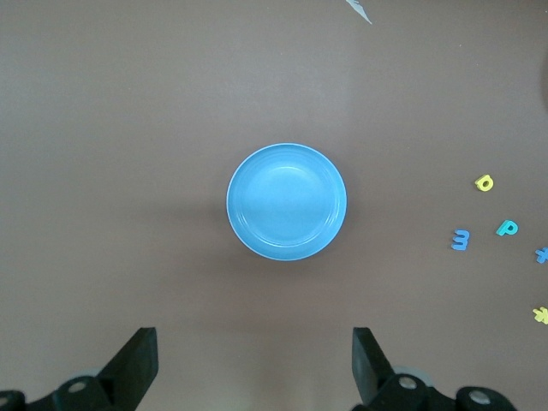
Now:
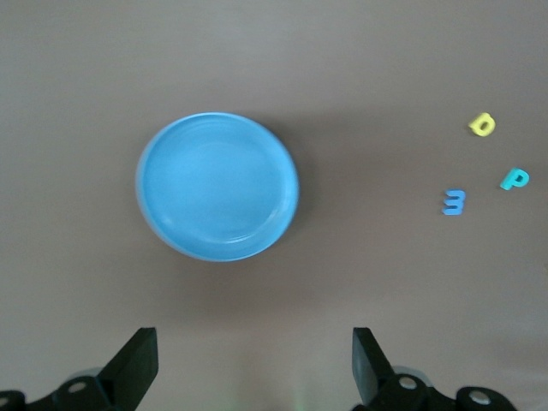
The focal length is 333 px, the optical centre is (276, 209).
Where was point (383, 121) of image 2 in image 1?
[412, 169]
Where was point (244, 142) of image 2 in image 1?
[310, 169]
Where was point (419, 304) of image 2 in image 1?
[426, 325]
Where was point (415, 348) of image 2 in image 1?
[420, 368]
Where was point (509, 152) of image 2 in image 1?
[503, 207]
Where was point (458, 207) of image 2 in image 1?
[463, 244]
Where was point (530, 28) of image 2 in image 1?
[518, 121]
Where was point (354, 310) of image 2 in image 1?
[373, 323]
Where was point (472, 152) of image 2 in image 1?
[476, 202]
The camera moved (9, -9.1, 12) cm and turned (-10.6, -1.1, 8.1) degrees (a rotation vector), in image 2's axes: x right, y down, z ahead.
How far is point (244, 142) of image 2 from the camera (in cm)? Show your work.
Same point in image 1: (310, 169)
Lens distortion: small
With the camera's turn undone = (310, 169) rotated by (10.6, 1.1, -8.1) degrees = (307, 99)
Parallax in x = 307 - 244 = 63 px
Pixels from centre = 307 - 276 = 31 px
Depth = (focal length * move right - pixels from centre * move ahead) / parallax = (333 * 9 - 31 * 12) / 63 = (2997 - 372) / 63 = 2625 / 63 = 41.7 cm
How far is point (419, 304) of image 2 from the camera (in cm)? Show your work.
Same point in image 1: (426, 325)
Lens distortion: small
With the camera's turn undone = (426, 325) rotated by (10.6, 1.1, -8.1) degrees = (438, 239)
Parallax in y = 239 - 304 = -65 px
Pixels from centre = 239 - 209 = 30 px
Depth = (focal length * move down - pixels from centre * move ahead) / parallax = (333 * (-9.1) - 30 * 12) / (-65) = (-3030.3 - 360) / (-65) = -3390.3 / (-65) = 52.2 cm
